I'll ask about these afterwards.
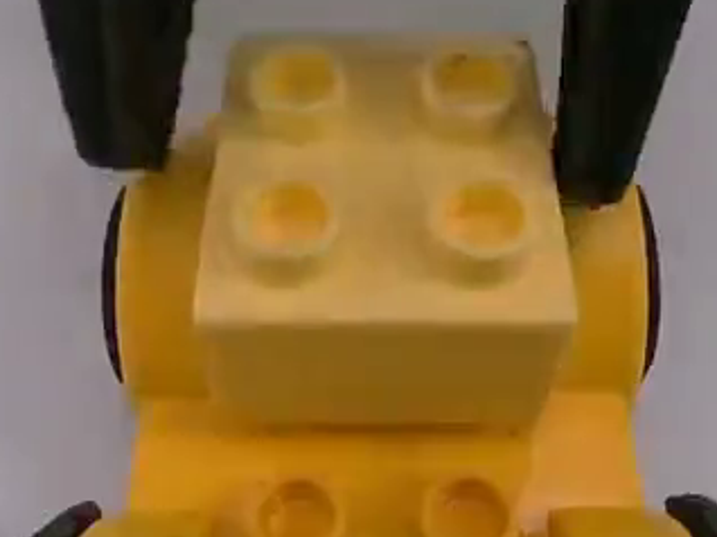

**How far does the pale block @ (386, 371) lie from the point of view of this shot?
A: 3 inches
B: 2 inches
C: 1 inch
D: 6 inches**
A

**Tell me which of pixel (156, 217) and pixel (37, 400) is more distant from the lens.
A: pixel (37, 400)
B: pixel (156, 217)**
A

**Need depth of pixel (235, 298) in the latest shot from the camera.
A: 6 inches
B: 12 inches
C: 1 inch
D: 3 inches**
D

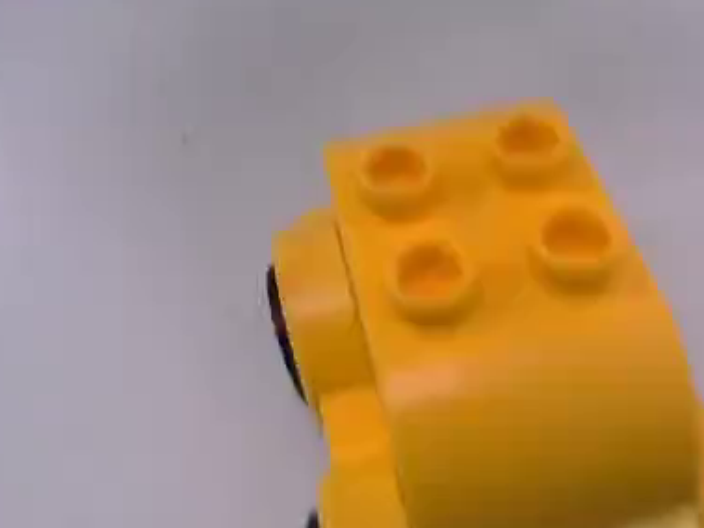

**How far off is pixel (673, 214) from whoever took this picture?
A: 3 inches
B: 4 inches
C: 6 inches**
C

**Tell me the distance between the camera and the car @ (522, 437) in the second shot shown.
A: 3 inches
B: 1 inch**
A

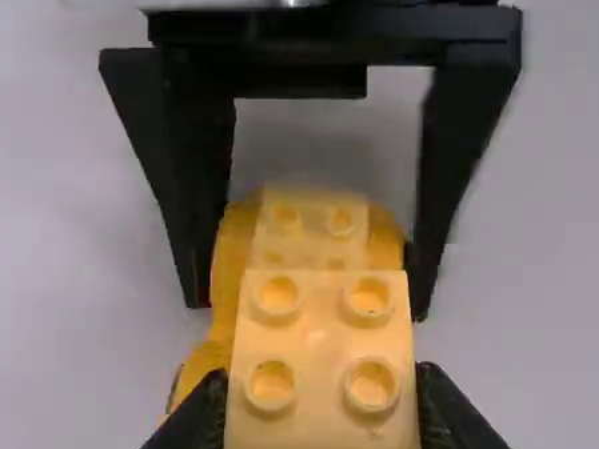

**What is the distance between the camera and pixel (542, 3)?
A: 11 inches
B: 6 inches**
A

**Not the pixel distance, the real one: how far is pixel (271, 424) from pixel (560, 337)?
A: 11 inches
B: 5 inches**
B

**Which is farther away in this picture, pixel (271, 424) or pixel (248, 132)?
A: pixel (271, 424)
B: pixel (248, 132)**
B

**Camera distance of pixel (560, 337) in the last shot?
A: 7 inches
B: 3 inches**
A

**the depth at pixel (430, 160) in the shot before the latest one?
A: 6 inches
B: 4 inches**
B

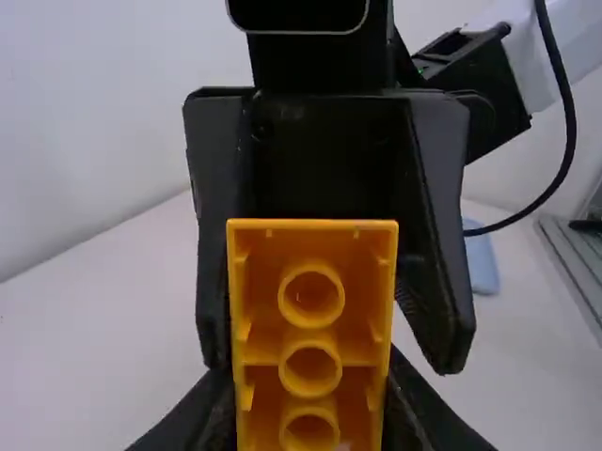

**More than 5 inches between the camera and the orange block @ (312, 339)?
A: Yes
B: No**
B

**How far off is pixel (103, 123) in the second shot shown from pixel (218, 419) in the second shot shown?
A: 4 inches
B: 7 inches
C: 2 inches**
A

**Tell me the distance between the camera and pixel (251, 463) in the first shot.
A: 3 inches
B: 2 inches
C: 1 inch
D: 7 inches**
A

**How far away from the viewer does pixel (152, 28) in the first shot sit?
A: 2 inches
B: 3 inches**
B

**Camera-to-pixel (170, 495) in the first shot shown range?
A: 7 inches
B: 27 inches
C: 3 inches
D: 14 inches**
C

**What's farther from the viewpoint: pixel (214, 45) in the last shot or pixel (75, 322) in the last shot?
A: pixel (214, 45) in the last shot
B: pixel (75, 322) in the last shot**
A

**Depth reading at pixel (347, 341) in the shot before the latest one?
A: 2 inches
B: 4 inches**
B

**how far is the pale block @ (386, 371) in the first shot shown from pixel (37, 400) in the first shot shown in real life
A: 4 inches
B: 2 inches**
B

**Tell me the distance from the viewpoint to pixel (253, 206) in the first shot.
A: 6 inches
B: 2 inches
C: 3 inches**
C

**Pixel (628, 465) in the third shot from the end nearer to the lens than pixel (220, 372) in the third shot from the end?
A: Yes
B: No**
A

